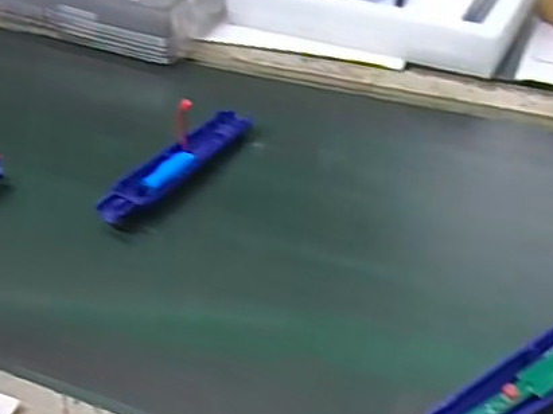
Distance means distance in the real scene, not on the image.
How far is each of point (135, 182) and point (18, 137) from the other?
0.562 feet

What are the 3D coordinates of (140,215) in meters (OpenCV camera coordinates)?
(-0.109, 0.007, 0.615)

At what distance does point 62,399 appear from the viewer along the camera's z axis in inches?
18.75

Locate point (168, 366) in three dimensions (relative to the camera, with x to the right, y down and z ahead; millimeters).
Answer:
(-94, 137, 665)

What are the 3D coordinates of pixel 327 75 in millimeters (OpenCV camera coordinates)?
(49, -128, 766)

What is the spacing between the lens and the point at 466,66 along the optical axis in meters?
0.751

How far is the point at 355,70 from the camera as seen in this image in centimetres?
76.8

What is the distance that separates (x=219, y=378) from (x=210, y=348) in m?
0.028

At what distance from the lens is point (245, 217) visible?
2.162 ft

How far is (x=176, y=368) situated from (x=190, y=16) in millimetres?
359

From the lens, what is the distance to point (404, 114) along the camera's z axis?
721 mm

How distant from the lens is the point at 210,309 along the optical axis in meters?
0.661

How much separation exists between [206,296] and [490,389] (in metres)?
0.266

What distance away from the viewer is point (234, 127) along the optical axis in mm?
696

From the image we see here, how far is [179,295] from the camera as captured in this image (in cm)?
65.4

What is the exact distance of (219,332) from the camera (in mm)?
667
